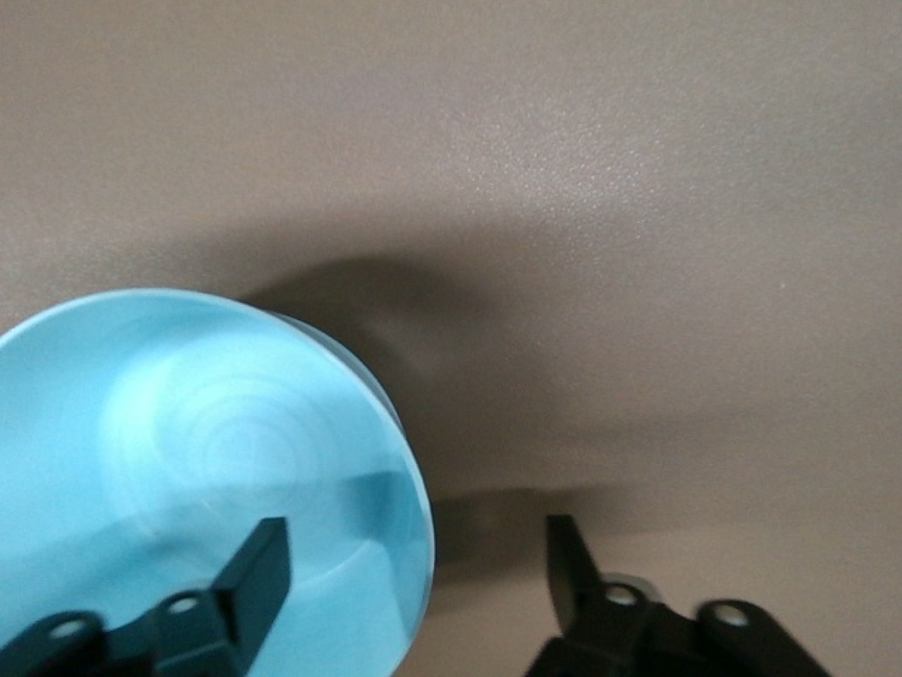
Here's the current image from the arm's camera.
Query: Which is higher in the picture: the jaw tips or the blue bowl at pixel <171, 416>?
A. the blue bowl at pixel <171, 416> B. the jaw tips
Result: A.
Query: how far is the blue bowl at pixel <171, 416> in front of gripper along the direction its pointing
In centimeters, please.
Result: 0.9 cm
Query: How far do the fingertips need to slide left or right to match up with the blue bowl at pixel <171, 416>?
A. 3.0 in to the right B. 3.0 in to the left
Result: B.
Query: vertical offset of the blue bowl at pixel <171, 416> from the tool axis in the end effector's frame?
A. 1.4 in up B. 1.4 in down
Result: A.
